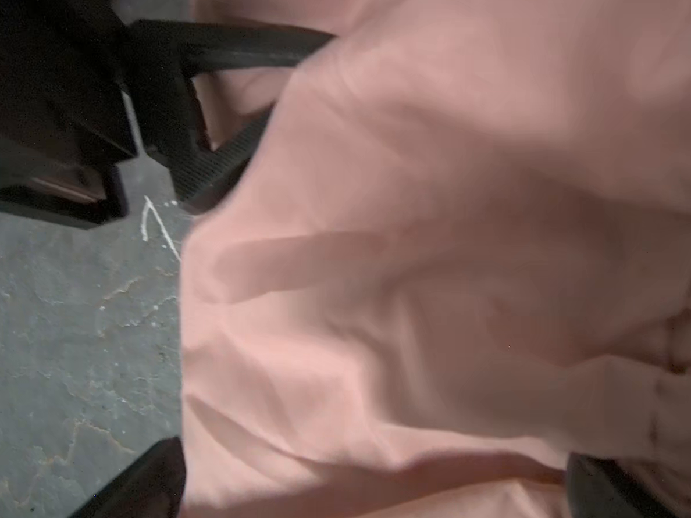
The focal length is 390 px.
### Checking: how far is the point at column 467, row 431 from my camera right now?
Options: 6.7 centimeters | 15.1 centimeters | 10.1 centimeters | 4.5 centimeters
10.1 centimeters

### Which is the far one, the point at column 458, row 452 or the point at column 136, row 513?
Options: the point at column 458, row 452 | the point at column 136, row 513
the point at column 458, row 452

### Does the point at column 319, row 71 or the point at column 307, row 402 sit farther from the camera?
Options: the point at column 319, row 71 | the point at column 307, row 402
the point at column 307, row 402

